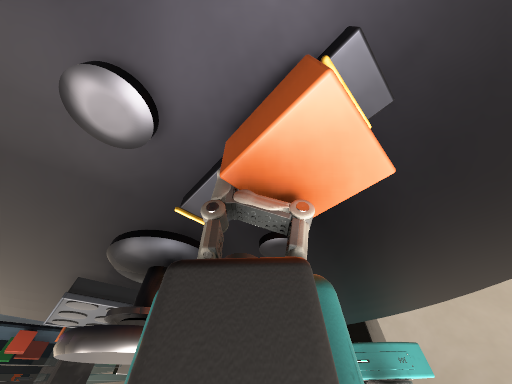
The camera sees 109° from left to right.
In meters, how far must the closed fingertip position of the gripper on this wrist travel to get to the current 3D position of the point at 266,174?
0.024

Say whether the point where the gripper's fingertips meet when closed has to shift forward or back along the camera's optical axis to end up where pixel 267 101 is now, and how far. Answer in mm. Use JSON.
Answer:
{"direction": "back", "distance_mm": 17}

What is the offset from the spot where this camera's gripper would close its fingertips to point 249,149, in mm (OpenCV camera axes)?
(1, -16, -31)

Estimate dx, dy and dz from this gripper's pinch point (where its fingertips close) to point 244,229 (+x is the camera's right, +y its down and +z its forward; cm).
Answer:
(-1.0, 5.0, 10.4)

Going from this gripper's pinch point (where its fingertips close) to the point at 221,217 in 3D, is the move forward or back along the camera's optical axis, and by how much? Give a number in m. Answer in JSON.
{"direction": "back", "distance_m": 0.026}

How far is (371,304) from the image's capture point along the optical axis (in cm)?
45.2

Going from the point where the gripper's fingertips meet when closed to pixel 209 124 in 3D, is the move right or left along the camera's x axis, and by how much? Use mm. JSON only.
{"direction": "left", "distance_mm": 30}

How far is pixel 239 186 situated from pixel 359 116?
67 millimetres

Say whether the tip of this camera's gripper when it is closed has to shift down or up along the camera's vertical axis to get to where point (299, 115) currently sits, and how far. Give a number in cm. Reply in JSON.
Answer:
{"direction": "up", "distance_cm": 2.8}

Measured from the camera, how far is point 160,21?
96mm

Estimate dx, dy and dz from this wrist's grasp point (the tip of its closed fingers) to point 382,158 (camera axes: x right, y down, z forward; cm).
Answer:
(6.9, -1.3, -2.6)

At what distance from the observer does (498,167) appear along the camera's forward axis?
0.544 ft

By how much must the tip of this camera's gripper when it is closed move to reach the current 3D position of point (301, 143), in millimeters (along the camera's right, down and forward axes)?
(26, -19, -33)

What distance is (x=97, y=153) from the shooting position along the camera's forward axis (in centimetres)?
14.8

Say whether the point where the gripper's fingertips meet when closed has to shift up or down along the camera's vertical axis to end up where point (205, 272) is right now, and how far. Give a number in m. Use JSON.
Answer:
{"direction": "down", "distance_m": 0.021}

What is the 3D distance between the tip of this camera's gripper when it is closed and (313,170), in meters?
0.042

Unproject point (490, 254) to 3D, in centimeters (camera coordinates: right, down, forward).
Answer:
(36.1, 9.6, 28.2)

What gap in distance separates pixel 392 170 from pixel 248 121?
85 mm

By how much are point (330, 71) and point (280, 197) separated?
0.066m

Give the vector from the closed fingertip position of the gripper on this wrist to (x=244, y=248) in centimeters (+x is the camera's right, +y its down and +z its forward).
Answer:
(-1.2, 8.3, 13.6)
